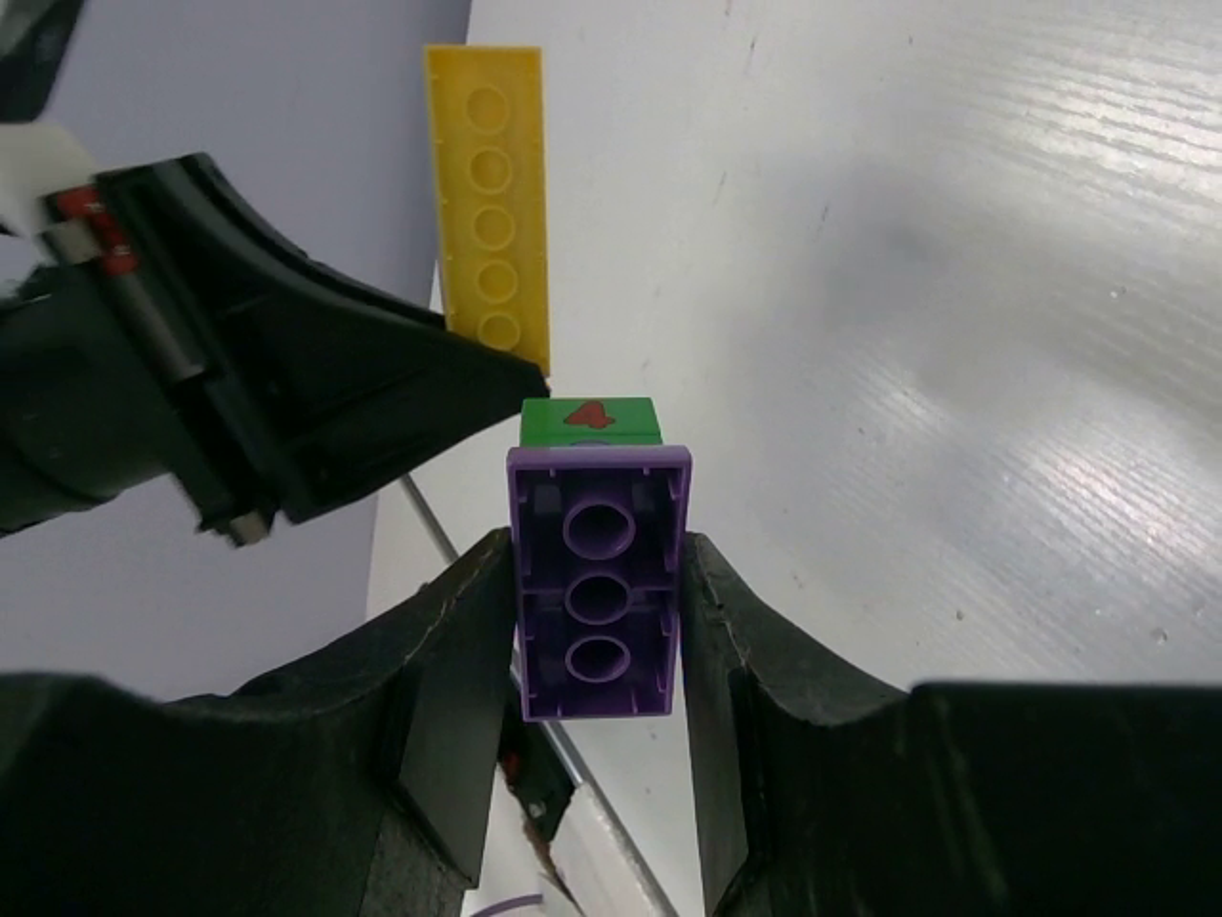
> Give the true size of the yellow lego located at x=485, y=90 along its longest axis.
3.2 inches
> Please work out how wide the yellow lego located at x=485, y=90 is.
1.2 inches
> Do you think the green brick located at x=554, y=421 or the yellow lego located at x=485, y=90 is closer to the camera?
The green brick
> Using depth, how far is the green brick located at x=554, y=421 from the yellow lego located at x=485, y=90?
4.1 inches
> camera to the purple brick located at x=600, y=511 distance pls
5.6 inches
